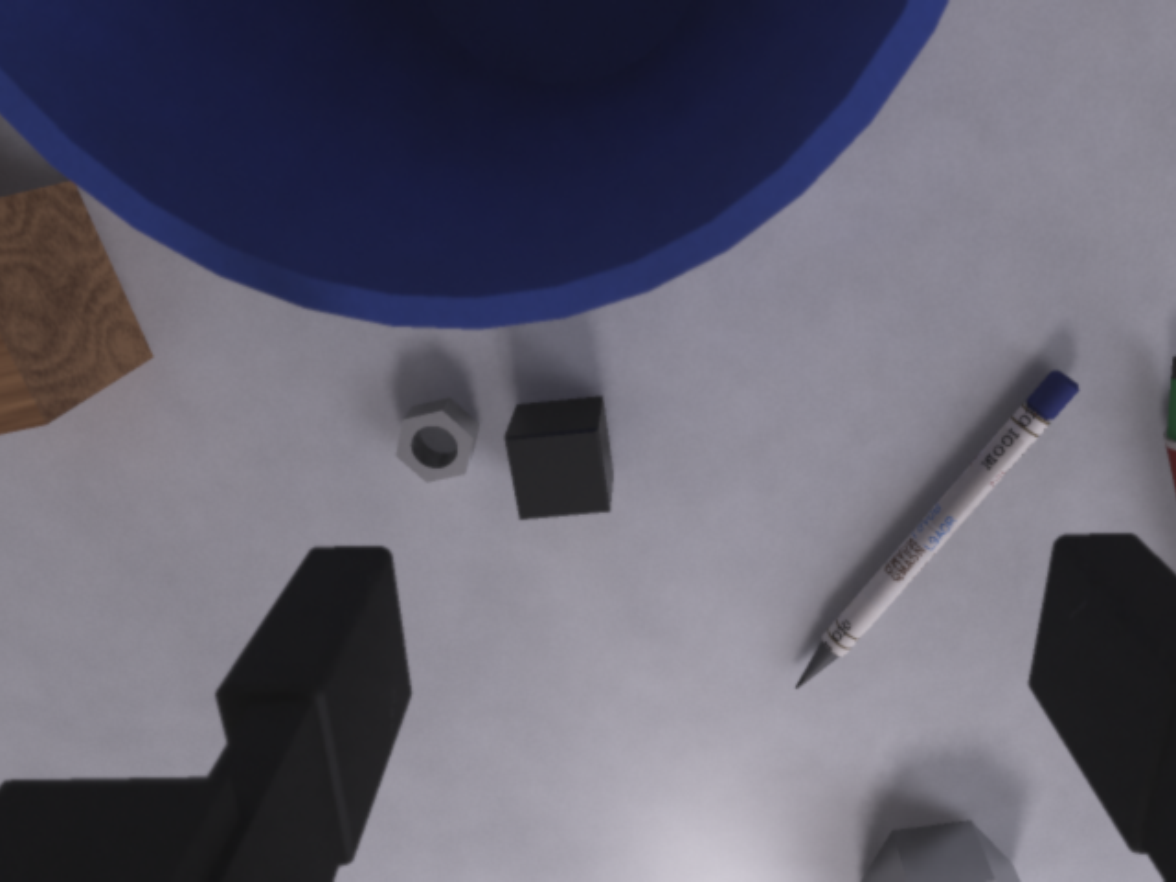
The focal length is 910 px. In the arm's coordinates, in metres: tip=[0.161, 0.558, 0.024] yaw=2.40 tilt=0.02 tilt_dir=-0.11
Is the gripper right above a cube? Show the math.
Cube: pixel (561, 458)
Where the gripper would land: (686, 320)
Gap right in the picture ~ -0.027 m
Gap up in the picture ~ -0.024 m
Picture right, in the arm's axes = (cos(yaw), sin(yaw)) = (cos(2.40), sin(2.40)) = (-0.737, 0.675)
Picture up, in the arm's axes = (-sin(yaw), cos(yaw)) = (-0.675, -0.737)
Move = gap right * picture right + gap up * picture up = -0.027 * (-0.737, 0.675) + (-0.024) * (-0.675, -0.737) = (0.036, -0.001) m
New position = tip + move = (0.161, 0.558) + (0.036, -0.001) = (0.197, 0.557) m
Distance to move = sqrt(0.036**2 + (-0.001)**2) = 0.036 m
Lined up (within 0.02 m)? 0.036 >= 0.02, so no
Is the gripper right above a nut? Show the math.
Nut: pixel (429, 458)
Where the gripper would land: (686, 320)
Gap right in the picture ~ -0.059 m
Gap up in the picture ~ -0.030 m
Picture right, in the arm's axes = (cos(yaw), sin(yaw)) = (cos(2.40), sin(2.40)) = (-0.737, 0.675)
Picture up, in the arm's axes = (-sin(yaw), cos(yaw)) = (-0.675, -0.737)
Move = gap right * picture right + gap up * picture up = -0.059 * (-0.737, 0.675) + (-0.030) * (-0.675, -0.737) = (0.064, -0.018) m
New position = tip + move = (0.161, 0.558) + (0.064, -0.018) = (0.225, 0.540) m
Distance to move = sqrt(0.064**2 + (-0.018)**2) = 0.066 m
Lined up (within 0.02 m)? 0.066 >= 0.02, so no
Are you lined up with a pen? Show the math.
Pen: pixel (943, 519)
Where the gripper would land: (686, 320)
Gap right in the picture ~ 0.060 m
Gap up in the picture ~ -0.046 m
Picture right, in the arm's axes = (cos(yaw), sin(yaw)) = (cos(2.40), sin(2.40)) = (-0.737, 0.675)
Picture up, in the arm's axes = (-sin(yaw), cos(yaw)) = (-0.675, -0.737)
Move = gap right * picture right + gap up * picture up = 0.060 * (-0.737, 0.675) + (-0.046) * (-0.675, -0.737) = (-0.013, 0.074) m
New position = tip + move = (0.161, 0.558) + (-0.013, 0.074) = (0.148, 0.632) m
Distance to move = sqrt((-0.013)**2 + 0.074**2) = 0.075 m
Lined up (within 0.02 m)? 0.075 >= 0.02, so no
